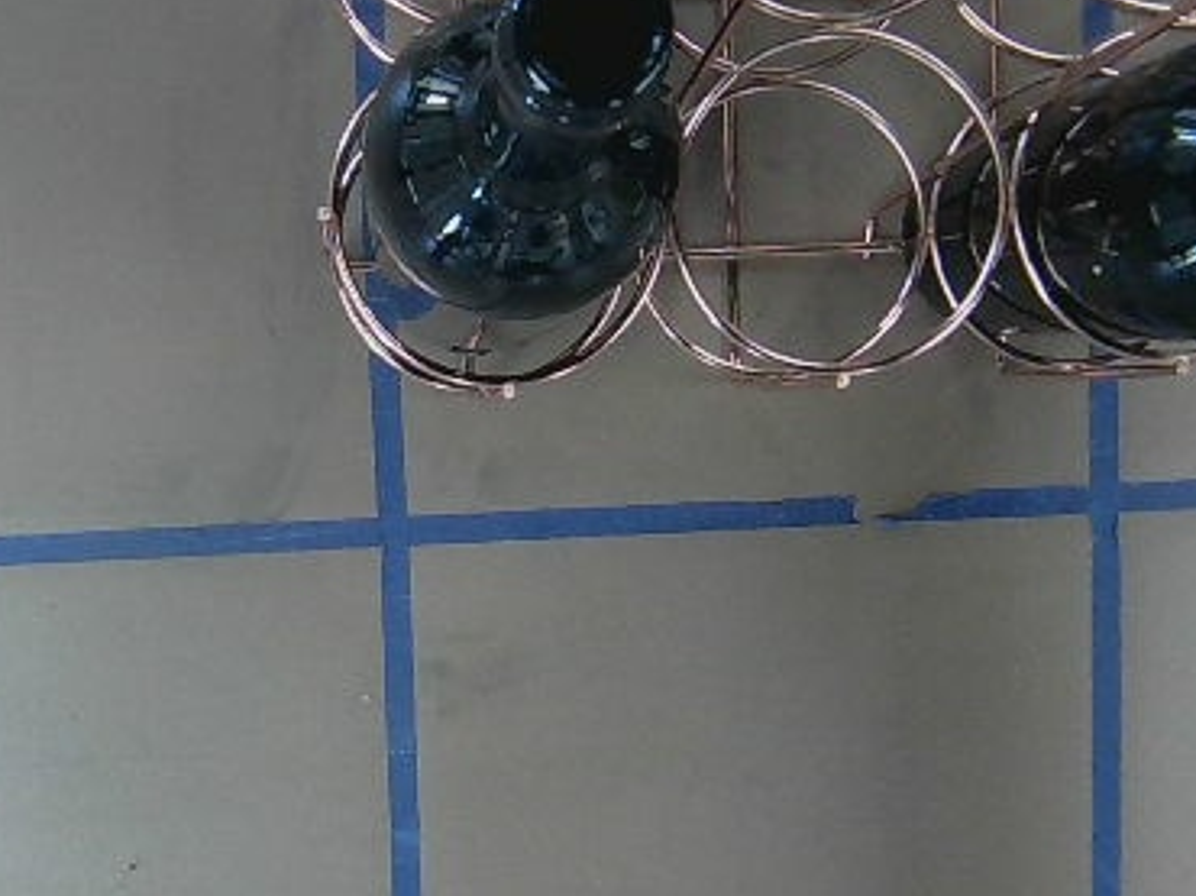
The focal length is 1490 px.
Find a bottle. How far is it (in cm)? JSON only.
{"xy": [522, 121], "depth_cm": 24.8}
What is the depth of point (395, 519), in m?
0.497
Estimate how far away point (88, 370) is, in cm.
49.2
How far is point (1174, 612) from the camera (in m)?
0.503
